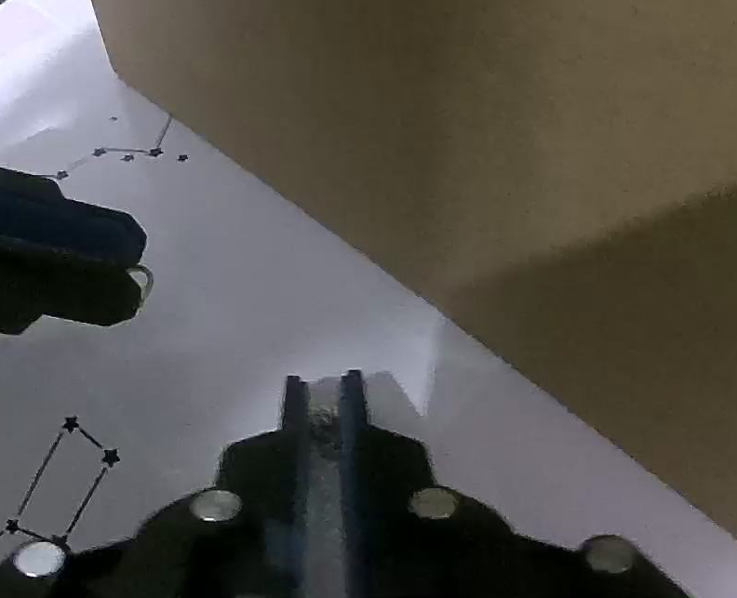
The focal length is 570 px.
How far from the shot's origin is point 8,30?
0.273 m

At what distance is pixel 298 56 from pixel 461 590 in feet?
0.360

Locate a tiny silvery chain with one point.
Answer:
(323, 416)

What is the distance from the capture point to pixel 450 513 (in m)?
0.081

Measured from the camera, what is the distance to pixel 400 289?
0.151 meters

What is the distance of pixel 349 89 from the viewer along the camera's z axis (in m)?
0.114

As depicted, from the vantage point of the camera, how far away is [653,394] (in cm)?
10.3

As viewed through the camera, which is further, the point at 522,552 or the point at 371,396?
the point at 371,396

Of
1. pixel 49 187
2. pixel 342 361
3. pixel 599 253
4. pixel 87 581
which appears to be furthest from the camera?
pixel 342 361

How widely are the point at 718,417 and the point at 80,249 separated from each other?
135 millimetres

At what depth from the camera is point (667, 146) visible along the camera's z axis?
0.069m

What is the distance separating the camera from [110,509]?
0.114 m

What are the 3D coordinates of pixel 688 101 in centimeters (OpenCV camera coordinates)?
(4.2, -2.4, 6.3)

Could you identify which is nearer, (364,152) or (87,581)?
(87,581)

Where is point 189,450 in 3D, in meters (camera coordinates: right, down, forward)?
(-0.040, 0.035, 0.124)

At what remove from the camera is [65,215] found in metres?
0.110
